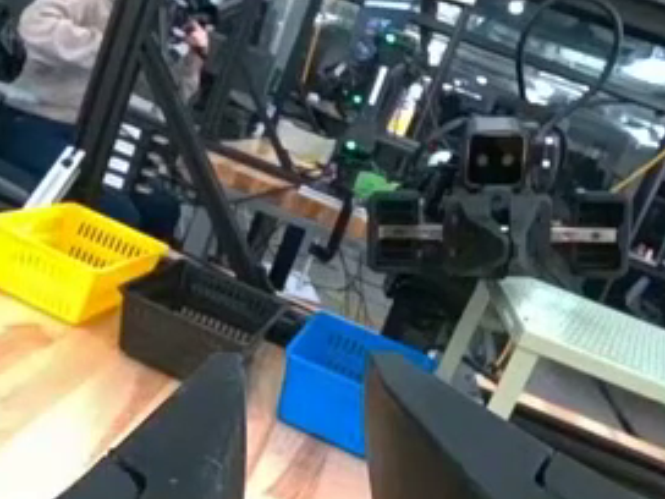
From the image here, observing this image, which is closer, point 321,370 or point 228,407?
point 228,407

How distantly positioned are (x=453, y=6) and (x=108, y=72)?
3803 mm

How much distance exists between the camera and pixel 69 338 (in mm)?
602

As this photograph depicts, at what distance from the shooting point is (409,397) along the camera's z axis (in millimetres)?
92

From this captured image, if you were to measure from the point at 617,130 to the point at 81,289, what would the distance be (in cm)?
404.1

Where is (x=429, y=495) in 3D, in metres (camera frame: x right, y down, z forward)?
(0.010, 0.025, 0.083)

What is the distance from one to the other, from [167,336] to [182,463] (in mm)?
539

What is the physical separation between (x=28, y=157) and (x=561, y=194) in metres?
1.953

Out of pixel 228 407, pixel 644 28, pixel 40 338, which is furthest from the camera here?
pixel 644 28

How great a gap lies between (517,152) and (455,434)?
55.5cm

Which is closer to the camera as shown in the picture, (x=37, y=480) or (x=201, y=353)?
(x=37, y=480)

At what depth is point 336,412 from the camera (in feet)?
1.948

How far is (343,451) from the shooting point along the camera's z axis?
1.979 feet

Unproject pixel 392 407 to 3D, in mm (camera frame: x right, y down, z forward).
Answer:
(7, 18, 93)

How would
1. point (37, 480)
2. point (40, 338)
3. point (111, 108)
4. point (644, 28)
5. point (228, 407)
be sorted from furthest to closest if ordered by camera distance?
point (644, 28), point (111, 108), point (40, 338), point (37, 480), point (228, 407)

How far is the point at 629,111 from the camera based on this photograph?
166.40 inches

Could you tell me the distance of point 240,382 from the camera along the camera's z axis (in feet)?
0.317

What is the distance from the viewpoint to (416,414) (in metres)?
0.087

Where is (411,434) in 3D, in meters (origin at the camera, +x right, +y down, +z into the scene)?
(0.008, 0.020, 0.087)

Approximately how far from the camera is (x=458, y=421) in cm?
8.5

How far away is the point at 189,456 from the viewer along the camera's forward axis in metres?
0.074

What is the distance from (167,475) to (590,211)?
58.7cm

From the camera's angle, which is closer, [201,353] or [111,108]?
[201,353]
